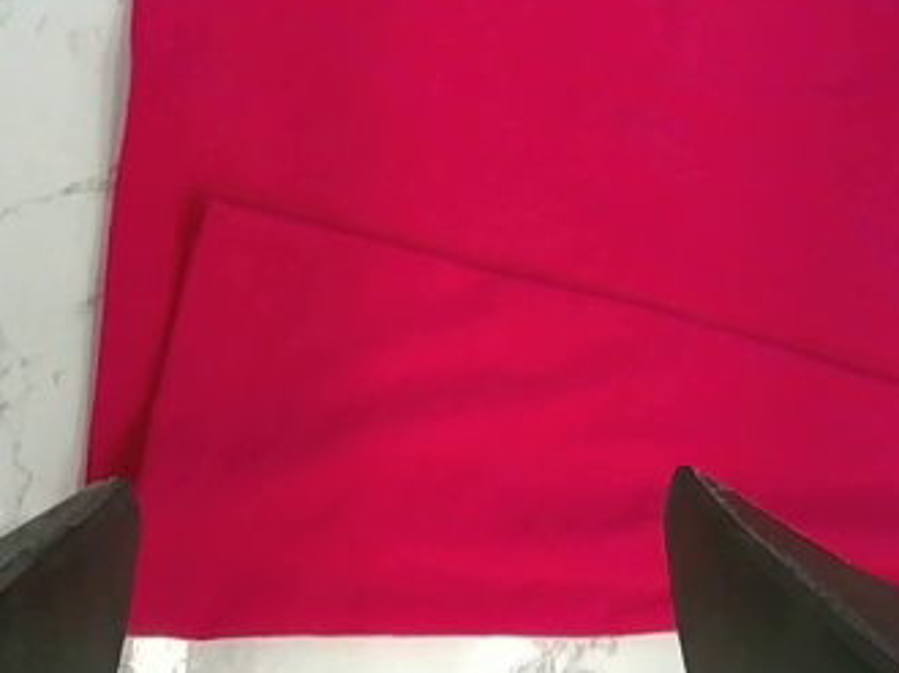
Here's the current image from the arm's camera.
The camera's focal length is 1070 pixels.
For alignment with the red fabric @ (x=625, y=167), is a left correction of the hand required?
no
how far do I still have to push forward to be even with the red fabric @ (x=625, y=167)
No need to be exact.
0.25 meters
